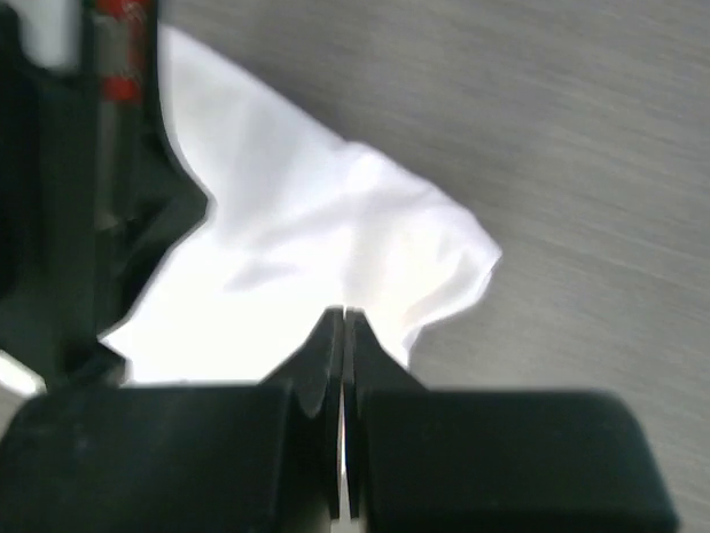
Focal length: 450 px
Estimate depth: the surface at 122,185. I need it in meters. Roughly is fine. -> about 0.10 meters
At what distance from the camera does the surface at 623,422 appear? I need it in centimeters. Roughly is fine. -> about 3 centimeters
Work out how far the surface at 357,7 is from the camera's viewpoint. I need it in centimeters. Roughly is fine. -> about 24 centimeters
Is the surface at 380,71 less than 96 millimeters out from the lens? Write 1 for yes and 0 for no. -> 0
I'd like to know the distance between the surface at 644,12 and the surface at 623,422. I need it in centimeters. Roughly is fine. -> about 27 centimeters
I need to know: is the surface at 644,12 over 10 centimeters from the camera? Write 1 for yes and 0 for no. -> 1
